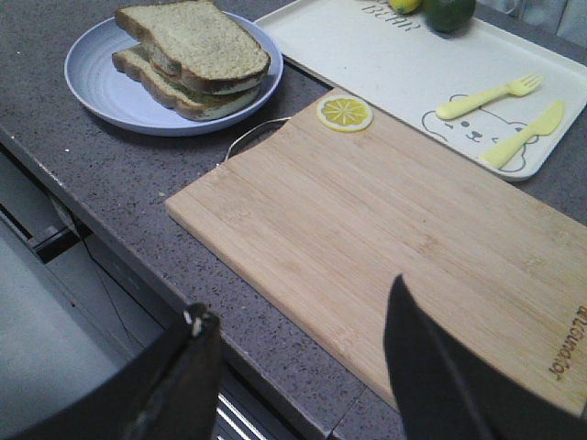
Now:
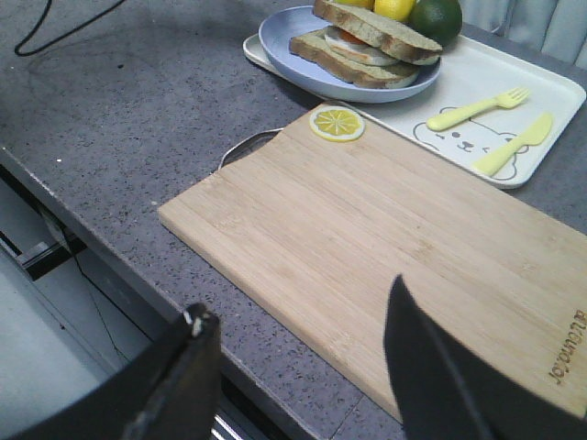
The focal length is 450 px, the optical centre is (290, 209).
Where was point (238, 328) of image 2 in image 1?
[243, 321]
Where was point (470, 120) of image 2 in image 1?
[481, 109]
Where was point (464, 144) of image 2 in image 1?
[473, 134]
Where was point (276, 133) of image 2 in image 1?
[283, 122]
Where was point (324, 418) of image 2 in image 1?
[327, 409]
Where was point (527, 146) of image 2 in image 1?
[537, 136]
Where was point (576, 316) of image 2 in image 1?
[579, 312]
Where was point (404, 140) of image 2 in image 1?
[411, 130]
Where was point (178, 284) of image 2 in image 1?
[185, 276]
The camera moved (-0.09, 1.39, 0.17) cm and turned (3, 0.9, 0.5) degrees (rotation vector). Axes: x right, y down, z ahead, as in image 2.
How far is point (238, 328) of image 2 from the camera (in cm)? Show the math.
Match in image 1: (243, 321)
Lens distortion: small
Corrected for the turn = (243, 321) rotated by (-3, -0.9, -0.5) degrees = (236, 347)
Disparity in y = 347 - 328 = 19 px
Pixels from centre = 347 - 209 = 138 px
Depth = (focal length * move down - pixels from centre * move ahead) / disparity = (450 * 1.39 - 138 * 0.17) / 19 = (625.5 - 23.46) / 19 = 602.04 / 19 = 31.7 cm
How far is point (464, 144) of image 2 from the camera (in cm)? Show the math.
Match in image 1: (473, 134)
Lens distortion: small
Corrected for the turn = (473, 134) rotated by (-3, -0.9, -0.5) degrees = (463, 157)
Disparity in y = 157 - 144 = 13 px
Pixels from centre = 157 - 209 = -52 px
Depth = (focal length * move down - pixels from centre * move ahead) / disparity = (450 * 1.39 - (-52) * 0.17) / 13 = (625.5 - (-8.84)) / 13 = 634.34 / 13 = 48.8 cm
